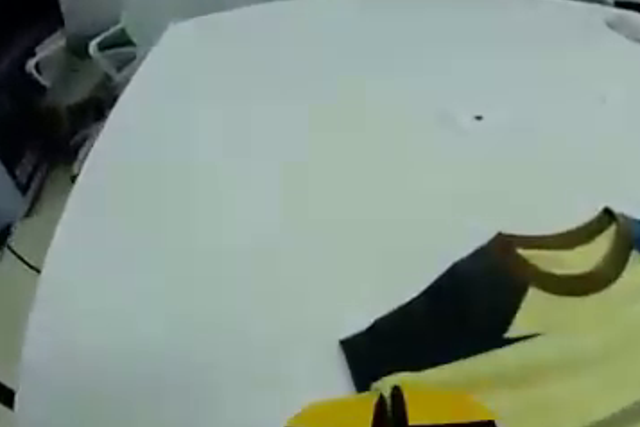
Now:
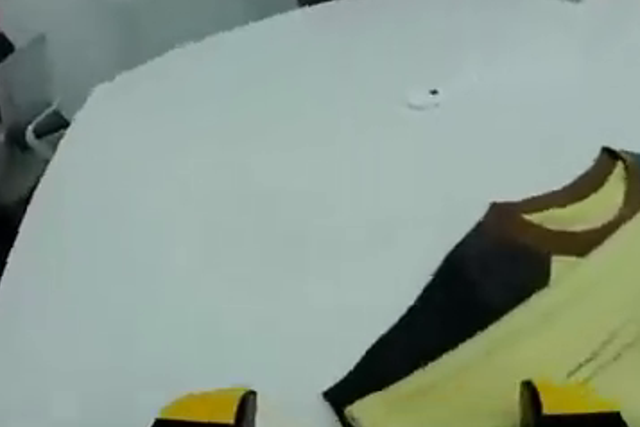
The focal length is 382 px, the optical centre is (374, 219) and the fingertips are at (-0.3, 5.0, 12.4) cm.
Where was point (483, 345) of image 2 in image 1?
[463, 371]
